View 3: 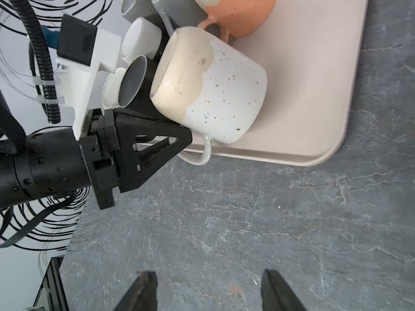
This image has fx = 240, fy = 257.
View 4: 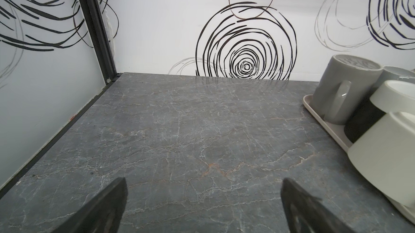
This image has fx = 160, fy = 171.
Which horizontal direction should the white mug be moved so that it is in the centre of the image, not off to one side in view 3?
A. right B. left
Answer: A
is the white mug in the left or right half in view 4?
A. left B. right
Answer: B
